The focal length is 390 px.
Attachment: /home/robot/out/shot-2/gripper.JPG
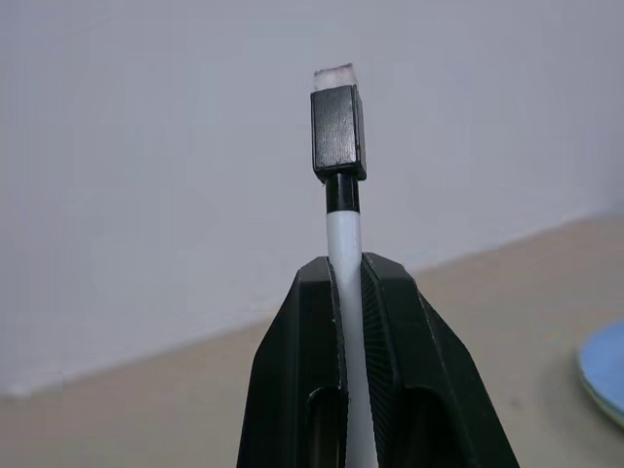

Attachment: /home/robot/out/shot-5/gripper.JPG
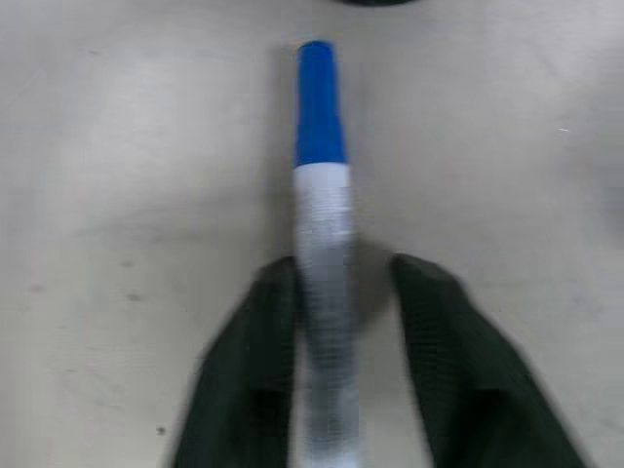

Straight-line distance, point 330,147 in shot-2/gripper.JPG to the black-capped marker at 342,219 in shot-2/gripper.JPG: 2.2 centimeters.
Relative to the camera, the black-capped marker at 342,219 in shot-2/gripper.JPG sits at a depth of 9.7 centimeters.
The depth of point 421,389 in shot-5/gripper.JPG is 7.6 centimeters.
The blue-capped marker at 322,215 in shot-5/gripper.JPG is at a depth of 8.6 centimeters.
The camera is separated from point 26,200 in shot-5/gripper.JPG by 9.7 centimeters.
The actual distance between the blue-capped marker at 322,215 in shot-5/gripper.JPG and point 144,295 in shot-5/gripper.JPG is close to 5.0 centimeters.
